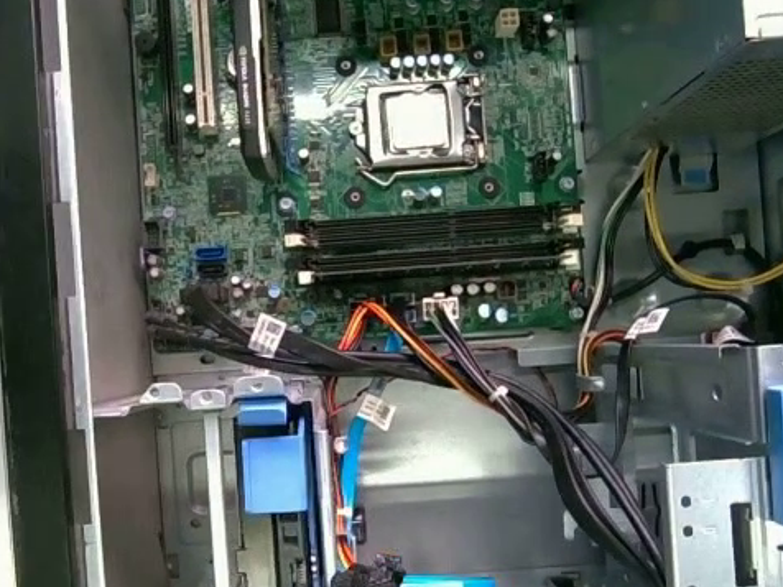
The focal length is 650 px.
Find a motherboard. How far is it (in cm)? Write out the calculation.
Location: (354, 122)
Edges: (139, 144), (573, 130)
Size in pixels = sqrt((573 - 139)^2 + (144 - 130)^2) = 434 px
Actual size ≈ 24.4 cm
Depth = focal length * actual size / size in pixels = 650 * 24.4 / 434 = 36.5 cm
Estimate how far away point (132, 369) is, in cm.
32.8
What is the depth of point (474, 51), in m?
0.363
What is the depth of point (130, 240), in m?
0.346
